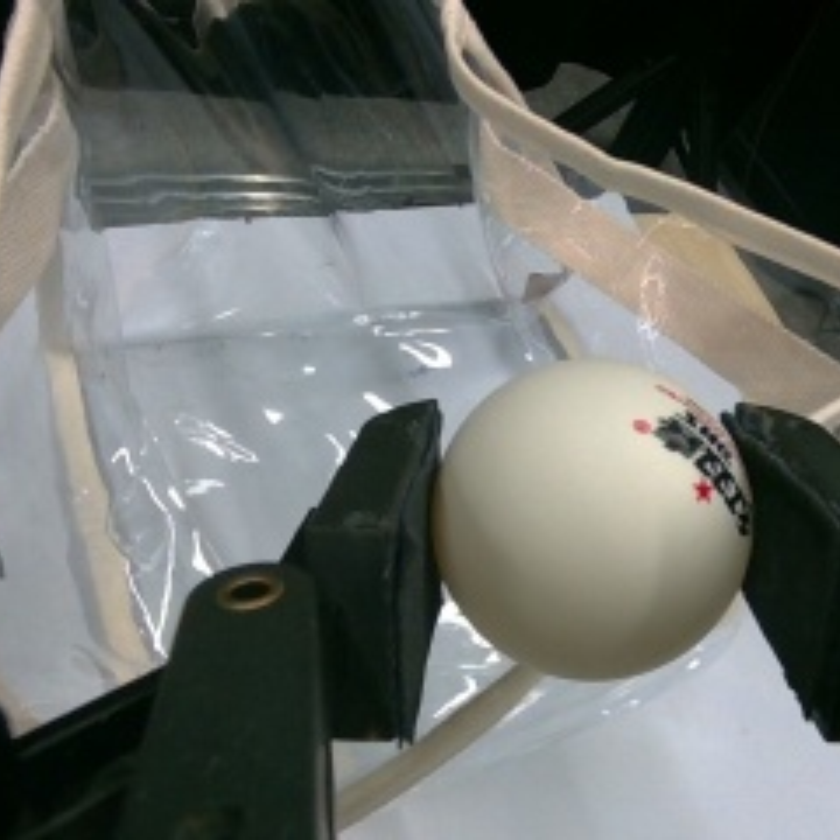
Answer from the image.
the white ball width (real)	36 millimeters
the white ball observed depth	80 millimeters
